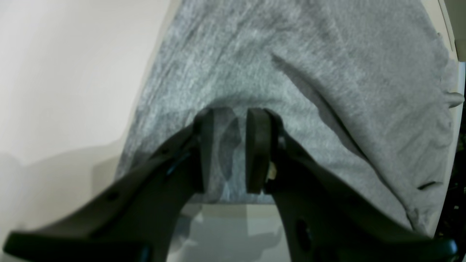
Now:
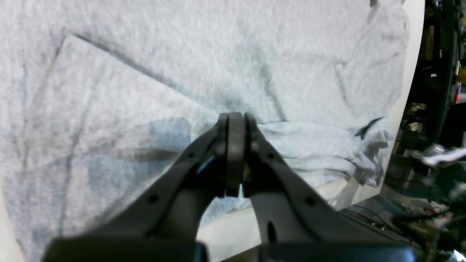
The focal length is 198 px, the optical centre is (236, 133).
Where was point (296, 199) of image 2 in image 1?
on the gripper
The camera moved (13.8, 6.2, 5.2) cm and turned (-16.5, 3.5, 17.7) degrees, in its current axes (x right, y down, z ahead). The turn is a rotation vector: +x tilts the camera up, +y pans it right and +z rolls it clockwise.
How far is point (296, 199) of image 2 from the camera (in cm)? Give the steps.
In image 1: it moves with the camera, so can't triangulate
Depth ≈ 6.3 cm
